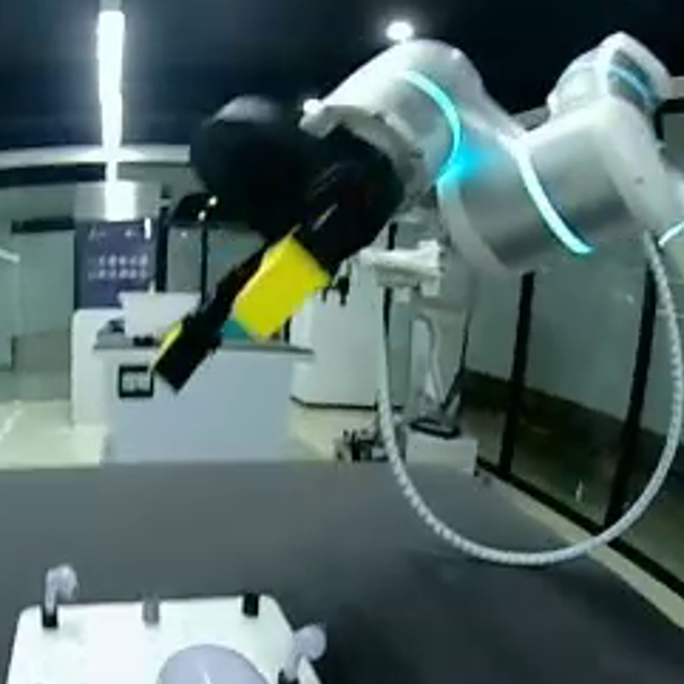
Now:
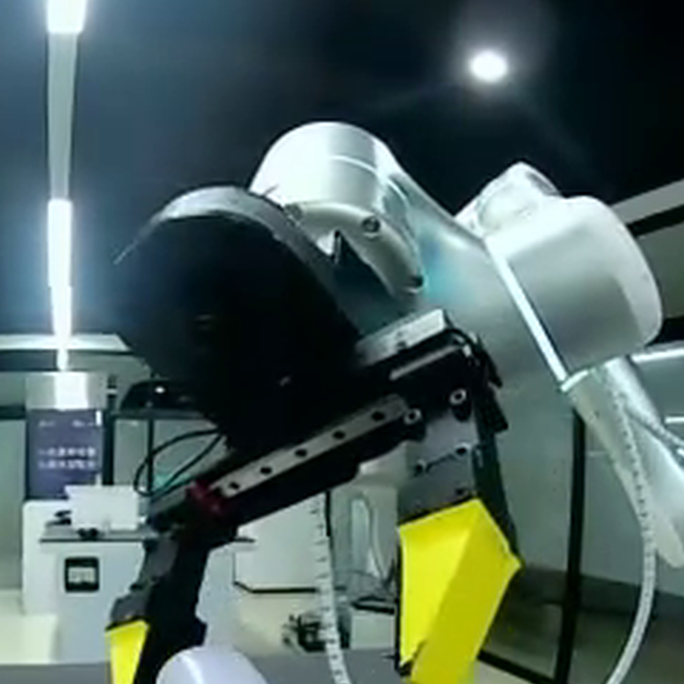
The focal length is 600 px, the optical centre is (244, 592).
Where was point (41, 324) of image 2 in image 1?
[89, 136]
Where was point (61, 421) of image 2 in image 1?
[111, 231]
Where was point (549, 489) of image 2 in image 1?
[615, 337]
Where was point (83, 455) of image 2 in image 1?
[135, 264]
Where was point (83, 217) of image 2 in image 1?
[137, 29]
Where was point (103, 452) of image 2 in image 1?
[156, 261]
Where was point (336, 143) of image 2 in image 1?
moved
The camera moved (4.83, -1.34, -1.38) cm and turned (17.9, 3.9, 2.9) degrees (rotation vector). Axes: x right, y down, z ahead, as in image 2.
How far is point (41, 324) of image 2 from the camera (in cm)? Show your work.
Same point in image 1: (89, 136)
Lens distortion: too large to triangulate
Depth by eye ≈ 436.4 cm
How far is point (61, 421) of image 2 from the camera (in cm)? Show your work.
Same point in image 1: (111, 231)
Lens distortion: too large to triangulate
Depth by eye ≈ 382.0 cm
